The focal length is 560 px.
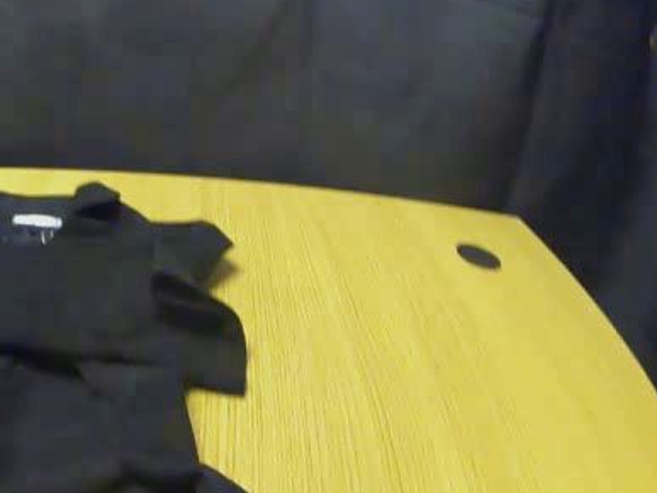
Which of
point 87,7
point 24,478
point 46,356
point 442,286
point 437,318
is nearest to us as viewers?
point 24,478

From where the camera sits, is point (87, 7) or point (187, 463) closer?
point (187, 463)

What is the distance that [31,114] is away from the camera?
67.3 cm

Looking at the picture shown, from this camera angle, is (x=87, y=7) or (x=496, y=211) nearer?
(x=87, y=7)

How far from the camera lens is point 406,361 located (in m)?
0.382

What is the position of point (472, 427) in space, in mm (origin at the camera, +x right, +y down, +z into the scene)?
(100, 115, 333)

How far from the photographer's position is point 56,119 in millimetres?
684

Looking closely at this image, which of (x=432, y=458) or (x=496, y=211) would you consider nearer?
(x=432, y=458)

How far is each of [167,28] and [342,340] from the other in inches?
20.41

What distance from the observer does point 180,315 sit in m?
0.318

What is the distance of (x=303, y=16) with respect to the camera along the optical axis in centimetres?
69.2

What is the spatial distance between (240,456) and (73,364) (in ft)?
0.347

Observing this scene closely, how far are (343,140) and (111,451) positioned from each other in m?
0.618

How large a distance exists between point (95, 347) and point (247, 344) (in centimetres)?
10.7

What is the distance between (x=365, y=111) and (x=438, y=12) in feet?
0.666

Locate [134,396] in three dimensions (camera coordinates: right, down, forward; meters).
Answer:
(-0.095, 0.085, 0.259)

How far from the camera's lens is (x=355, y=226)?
0.600 metres

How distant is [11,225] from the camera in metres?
0.429

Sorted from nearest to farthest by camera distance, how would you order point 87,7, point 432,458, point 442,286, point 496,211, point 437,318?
point 432,458
point 437,318
point 442,286
point 87,7
point 496,211

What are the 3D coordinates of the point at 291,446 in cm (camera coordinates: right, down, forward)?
(-1.4, 11.4, 27.7)

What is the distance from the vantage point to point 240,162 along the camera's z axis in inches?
29.89

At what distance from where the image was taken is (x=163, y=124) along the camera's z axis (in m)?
0.719

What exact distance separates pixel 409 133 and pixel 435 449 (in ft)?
1.845
